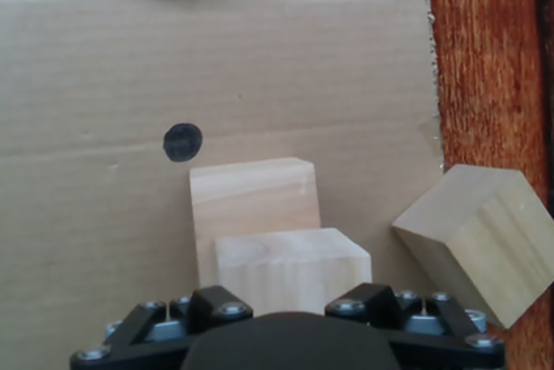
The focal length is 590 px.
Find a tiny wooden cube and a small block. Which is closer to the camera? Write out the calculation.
Tiny wooden cube: at (482, 237), depth ≈ 30.5 cm
Small block: at (288, 271), depth ≈ 22.5 cm
Depths: 22.5 < 30.5
Closer: small block
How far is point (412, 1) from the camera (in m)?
0.361
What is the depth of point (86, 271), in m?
0.327
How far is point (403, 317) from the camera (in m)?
0.166
